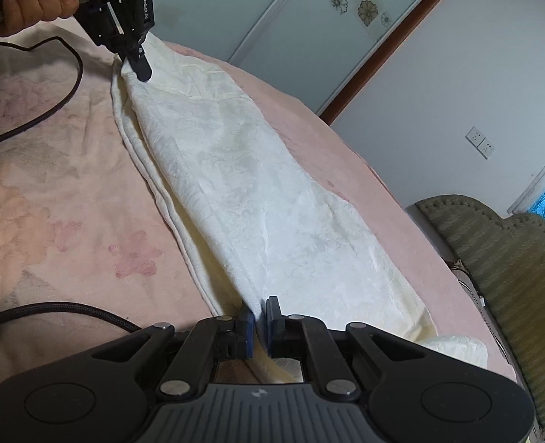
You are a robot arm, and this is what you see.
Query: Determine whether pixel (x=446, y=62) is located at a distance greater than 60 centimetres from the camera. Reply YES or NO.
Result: YES
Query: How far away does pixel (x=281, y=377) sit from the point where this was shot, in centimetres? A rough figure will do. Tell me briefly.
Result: The camera is separated from pixel (x=281, y=377) by 12 centimetres.
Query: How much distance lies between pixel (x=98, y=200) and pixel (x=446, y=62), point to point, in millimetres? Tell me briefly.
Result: The estimated distance from pixel (x=446, y=62) to pixel (x=98, y=200) is 1765 millimetres.
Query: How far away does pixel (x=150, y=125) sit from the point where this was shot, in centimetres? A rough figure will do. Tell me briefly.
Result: From the lens, pixel (x=150, y=125) is about 18 centimetres away.
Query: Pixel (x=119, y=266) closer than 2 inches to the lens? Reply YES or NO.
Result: NO
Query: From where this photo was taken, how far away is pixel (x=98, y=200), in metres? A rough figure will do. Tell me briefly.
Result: Measured from the camera, pixel (x=98, y=200) is 0.15 metres away.
